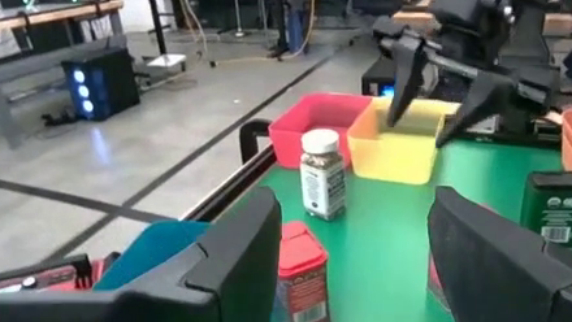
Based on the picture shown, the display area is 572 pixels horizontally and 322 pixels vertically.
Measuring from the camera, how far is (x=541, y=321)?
0.197 feet

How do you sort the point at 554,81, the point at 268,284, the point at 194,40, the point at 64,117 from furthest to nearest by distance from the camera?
1. the point at 194,40
2. the point at 64,117
3. the point at 554,81
4. the point at 268,284

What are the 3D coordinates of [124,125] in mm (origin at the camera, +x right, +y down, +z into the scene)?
(-1222, -277, 3272)

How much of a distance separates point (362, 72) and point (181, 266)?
13.365ft

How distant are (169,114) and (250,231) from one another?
3.454 metres

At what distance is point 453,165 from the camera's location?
0.628 metres

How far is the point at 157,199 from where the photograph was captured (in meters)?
2.262

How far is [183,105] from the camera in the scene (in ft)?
11.643

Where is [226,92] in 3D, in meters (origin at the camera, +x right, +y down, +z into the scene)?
(-0.514, -0.606, 3.729)

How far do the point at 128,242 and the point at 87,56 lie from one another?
197.0cm

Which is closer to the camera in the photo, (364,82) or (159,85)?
(364,82)

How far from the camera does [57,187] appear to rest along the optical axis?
247.5 cm

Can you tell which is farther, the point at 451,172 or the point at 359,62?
the point at 359,62

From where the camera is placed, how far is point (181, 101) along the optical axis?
142.57 inches

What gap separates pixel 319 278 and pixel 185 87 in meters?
3.832

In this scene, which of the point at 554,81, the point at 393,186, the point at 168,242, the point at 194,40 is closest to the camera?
the point at 554,81

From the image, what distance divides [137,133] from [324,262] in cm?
298.3

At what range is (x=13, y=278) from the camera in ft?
3.821

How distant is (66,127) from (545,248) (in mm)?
3688

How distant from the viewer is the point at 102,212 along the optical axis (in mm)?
2198

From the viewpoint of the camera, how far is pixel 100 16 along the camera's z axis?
3441mm

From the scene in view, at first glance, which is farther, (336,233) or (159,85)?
(159,85)

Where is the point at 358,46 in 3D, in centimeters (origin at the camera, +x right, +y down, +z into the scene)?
(85.7, -136.0, 485.8)
